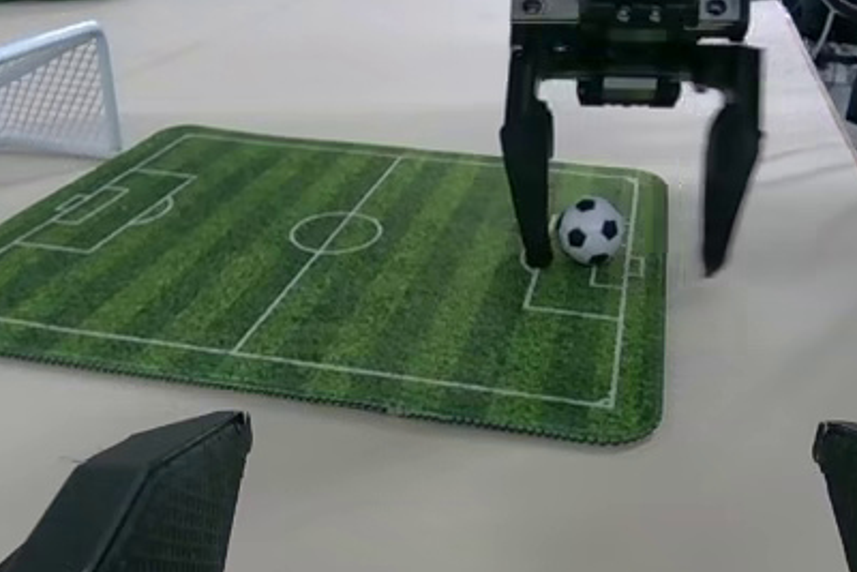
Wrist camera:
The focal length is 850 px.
A gripper closing on the soccer ball at pixel (590, 223) needs an opening of about 2.3 centimeters.
The soccer ball at pixel (590, 223) appears at a camera distance of 28.9 centimeters.
